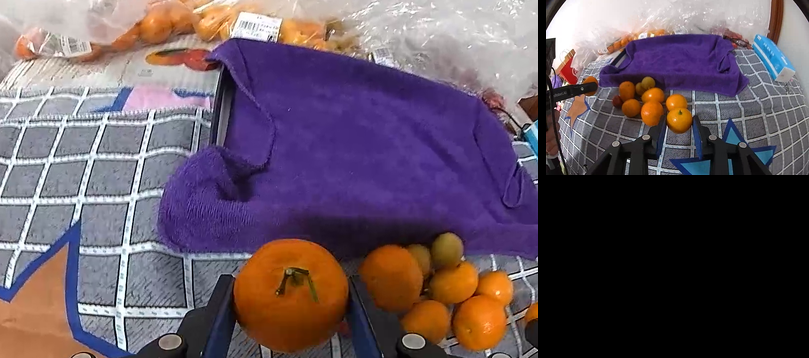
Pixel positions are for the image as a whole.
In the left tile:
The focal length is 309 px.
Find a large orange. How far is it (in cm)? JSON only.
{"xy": [291, 294], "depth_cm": 9.3}
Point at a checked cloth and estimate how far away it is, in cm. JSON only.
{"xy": [46, 168], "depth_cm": 18.1}
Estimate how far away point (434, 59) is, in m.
0.33
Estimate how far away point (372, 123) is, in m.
0.29
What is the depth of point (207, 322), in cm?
8.2
